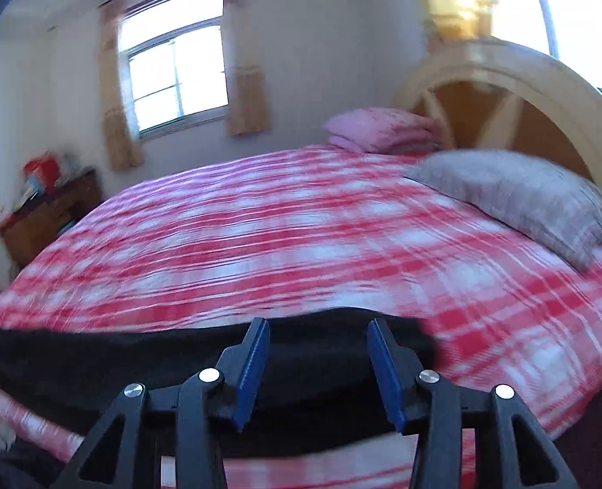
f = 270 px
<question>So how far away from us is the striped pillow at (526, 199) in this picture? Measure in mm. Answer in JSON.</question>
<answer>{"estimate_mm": 359}</answer>
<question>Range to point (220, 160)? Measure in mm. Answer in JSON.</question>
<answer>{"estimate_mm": 2262}</answer>
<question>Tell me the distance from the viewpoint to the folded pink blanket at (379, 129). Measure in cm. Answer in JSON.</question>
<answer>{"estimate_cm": 103.5}</answer>
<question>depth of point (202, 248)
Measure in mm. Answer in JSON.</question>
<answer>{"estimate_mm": 526}</answer>
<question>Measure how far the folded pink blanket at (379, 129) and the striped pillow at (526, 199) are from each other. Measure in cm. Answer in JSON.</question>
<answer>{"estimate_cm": 79.4}</answer>
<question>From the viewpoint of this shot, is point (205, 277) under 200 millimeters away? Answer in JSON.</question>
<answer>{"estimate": false}</answer>
